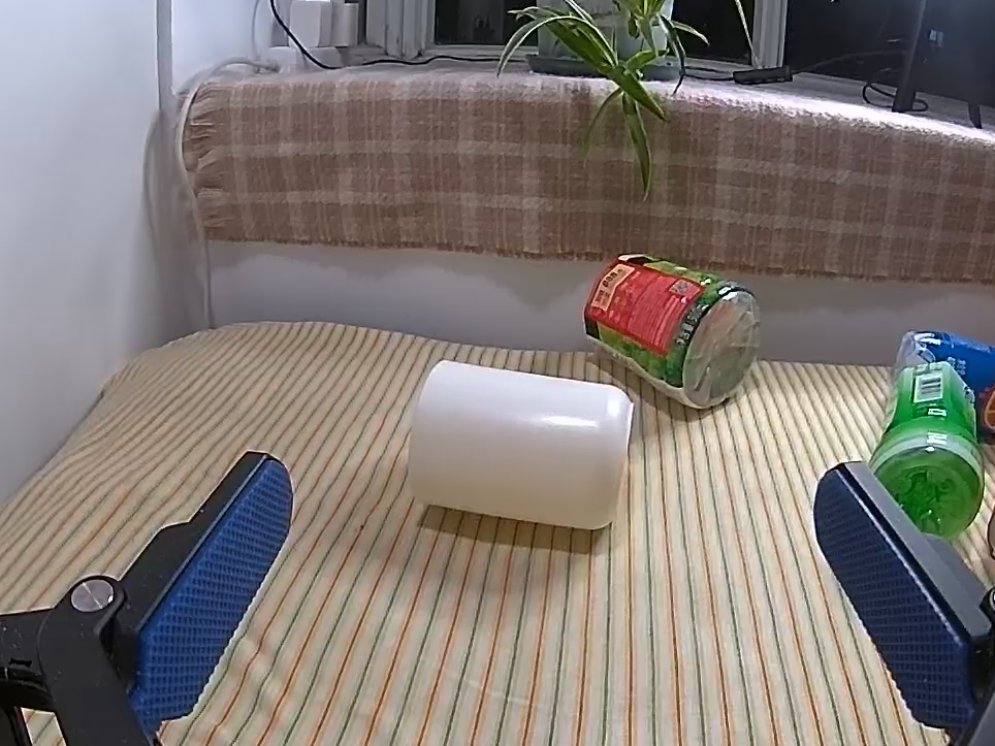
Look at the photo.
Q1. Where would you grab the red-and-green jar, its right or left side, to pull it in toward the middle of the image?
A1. Left.

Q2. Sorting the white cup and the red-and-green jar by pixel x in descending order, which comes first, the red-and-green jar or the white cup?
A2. The red-and-green jar.

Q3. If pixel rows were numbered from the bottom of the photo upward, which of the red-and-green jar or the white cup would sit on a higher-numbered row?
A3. The red-and-green jar.

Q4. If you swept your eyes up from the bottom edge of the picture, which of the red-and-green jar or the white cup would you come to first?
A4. The white cup.

